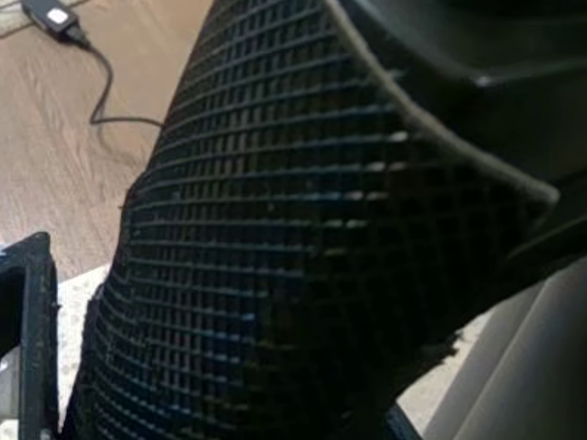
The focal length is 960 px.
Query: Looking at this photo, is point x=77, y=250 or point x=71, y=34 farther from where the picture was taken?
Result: point x=71, y=34
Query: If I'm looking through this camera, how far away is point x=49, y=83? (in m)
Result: 1.55
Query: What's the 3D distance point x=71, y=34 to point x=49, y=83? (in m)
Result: 0.12
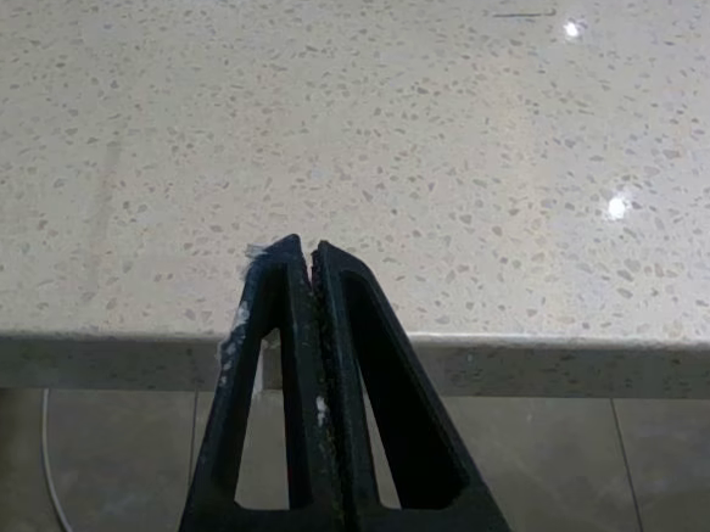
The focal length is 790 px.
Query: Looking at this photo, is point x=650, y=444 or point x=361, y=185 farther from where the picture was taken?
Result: point x=650, y=444
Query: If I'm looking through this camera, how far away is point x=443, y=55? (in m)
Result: 0.32
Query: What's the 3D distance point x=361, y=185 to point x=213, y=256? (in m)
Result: 0.06
